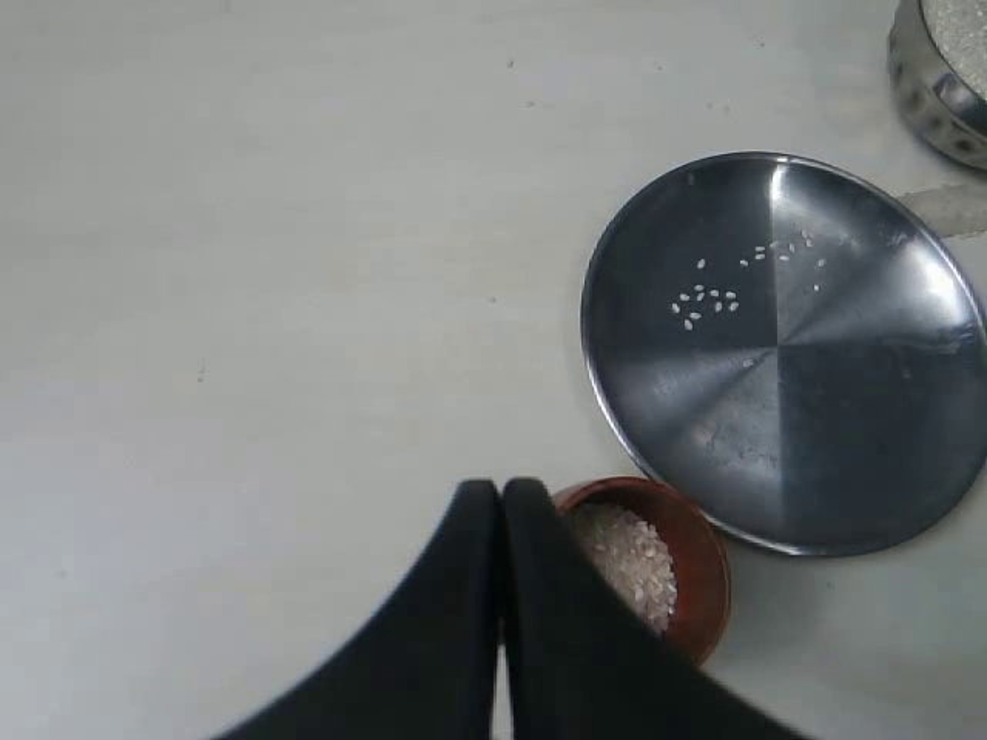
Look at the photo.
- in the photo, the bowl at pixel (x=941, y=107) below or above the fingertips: above
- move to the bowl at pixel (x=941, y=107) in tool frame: 22cm to the right; 4cm up; 30cm forward
